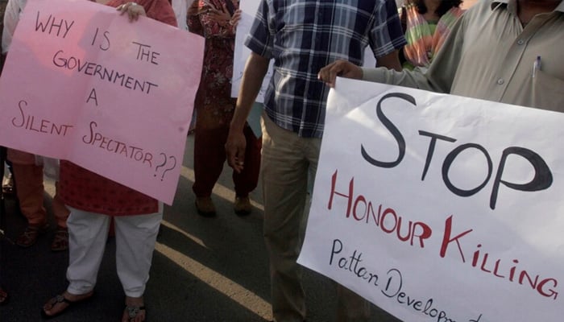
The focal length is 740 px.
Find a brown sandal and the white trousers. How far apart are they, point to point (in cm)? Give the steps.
Brown sandal: at (62, 301), depth ≈ 336.4 cm
White trousers: at (125, 253), depth ≈ 327.3 cm
Gap across the image ≈ 38.3 cm
Depth gap = 336.4 − 327.3 = 9.1 cm
Total distance = √(gap across the image² + depth gap²) = √(38.3² + 9.1²) = 39.4 cm
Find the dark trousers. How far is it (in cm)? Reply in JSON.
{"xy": [217, 158], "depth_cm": 441.7}
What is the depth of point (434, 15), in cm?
411.3
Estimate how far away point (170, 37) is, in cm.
285.5
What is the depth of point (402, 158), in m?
2.446
